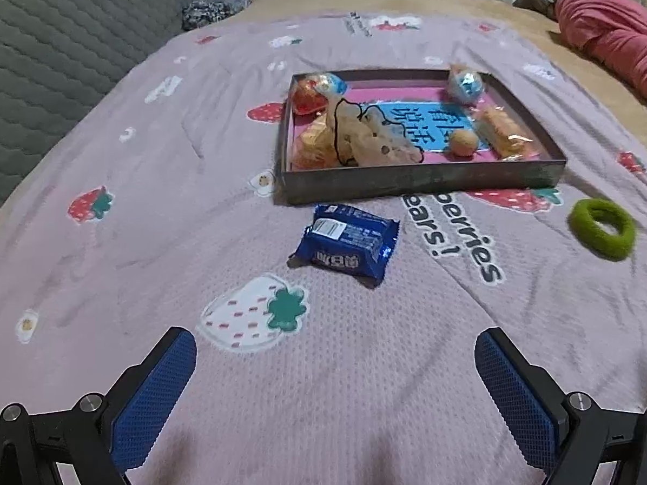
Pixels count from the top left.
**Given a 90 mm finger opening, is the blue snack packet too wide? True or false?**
false

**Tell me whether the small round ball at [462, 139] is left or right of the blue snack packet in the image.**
right

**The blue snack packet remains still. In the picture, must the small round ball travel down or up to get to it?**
down

